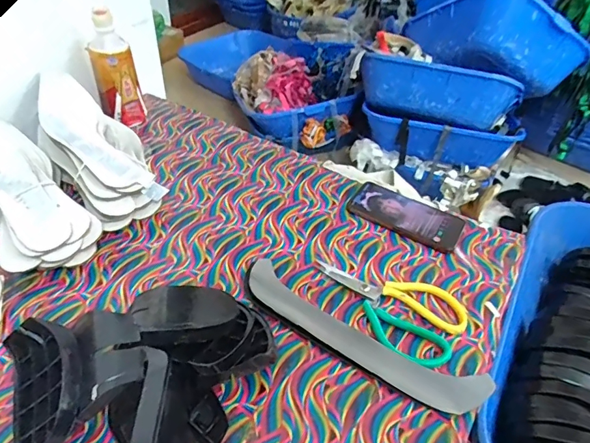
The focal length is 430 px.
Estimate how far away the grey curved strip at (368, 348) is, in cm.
48.0
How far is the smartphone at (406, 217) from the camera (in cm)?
63.4
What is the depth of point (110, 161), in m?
0.625
